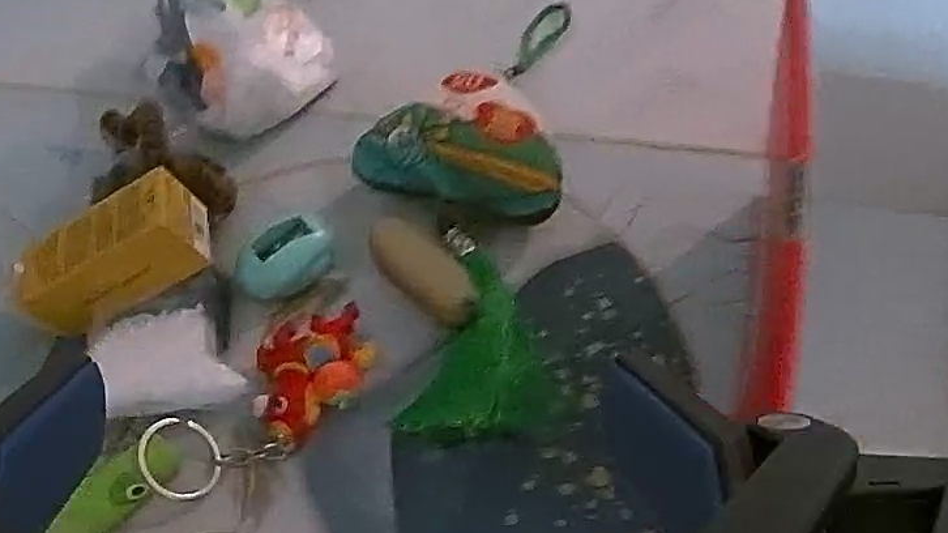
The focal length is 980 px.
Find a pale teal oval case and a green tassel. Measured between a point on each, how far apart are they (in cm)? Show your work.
Pale teal oval case: at (286, 251), depth ≈ 36.8 cm
Green tassel: at (481, 362), depth ≈ 33.5 cm
Gap across the image ≈ 7.9 cm
Depth gap = 36.8 − 33.5 = 3.3 cm
Straight-line distance = √(gap across the image² + depth gap²) = √(7.9² + 3.3²) = 8.6 cm
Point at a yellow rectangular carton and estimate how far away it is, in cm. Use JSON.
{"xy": [112, 246], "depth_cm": 35.6}
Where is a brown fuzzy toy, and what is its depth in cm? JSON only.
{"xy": [157, 145], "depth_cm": 39.2}
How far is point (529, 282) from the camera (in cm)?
36.3
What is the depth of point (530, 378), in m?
0.331
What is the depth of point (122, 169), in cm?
40.1
